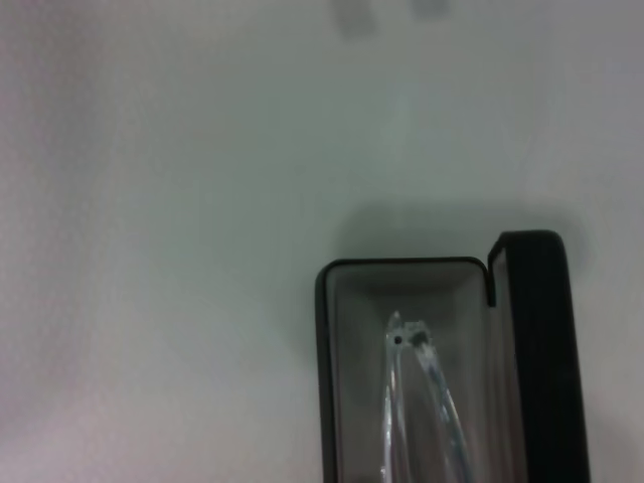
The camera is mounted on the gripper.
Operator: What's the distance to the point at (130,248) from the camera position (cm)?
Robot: around 22.9 cm
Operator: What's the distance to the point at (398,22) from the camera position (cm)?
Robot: around 27.0 cm
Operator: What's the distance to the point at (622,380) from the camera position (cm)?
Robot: around 27.4 cm
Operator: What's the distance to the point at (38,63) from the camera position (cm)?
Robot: around 22.6 cm
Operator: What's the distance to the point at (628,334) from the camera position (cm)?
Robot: around 27.7 cm
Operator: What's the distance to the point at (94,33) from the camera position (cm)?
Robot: around 23.3 cm
